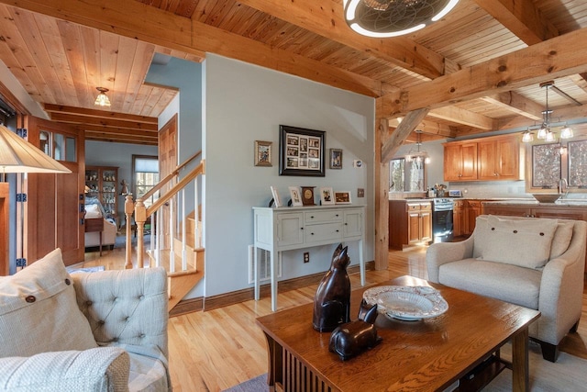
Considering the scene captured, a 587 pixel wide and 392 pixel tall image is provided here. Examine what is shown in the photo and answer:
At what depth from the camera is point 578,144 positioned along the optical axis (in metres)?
5.26

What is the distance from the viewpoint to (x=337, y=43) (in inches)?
124

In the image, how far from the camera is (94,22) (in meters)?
2.17

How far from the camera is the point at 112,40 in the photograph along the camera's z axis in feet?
7.63

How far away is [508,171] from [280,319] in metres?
6.51

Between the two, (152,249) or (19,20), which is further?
(152,249)

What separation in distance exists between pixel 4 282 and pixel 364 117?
3.81 meters

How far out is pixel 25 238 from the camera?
11.8ft

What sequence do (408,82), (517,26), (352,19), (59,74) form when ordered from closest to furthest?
(352,19) < (517,26) < (59,74) < (408,82)

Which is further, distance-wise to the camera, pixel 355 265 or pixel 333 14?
pixel 355 265

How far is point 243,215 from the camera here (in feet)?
9.70

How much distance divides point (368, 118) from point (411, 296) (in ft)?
9.68

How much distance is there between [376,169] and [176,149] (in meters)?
2.85

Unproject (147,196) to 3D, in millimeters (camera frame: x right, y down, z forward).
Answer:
(-1549, 10, 3061)

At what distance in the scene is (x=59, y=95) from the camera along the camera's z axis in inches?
151

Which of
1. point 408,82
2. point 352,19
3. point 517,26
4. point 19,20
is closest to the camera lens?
point 352,19

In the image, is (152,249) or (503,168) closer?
(152,249)

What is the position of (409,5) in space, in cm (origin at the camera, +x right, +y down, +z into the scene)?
(54, -89, 135)

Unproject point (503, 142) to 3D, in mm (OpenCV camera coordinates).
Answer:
(4421, -1122, 6098)

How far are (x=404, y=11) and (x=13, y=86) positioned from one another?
4.00 metres

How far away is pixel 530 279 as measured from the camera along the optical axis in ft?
6.65

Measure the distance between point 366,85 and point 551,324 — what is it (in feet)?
10.6

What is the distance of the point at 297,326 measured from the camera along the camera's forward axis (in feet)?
4.46
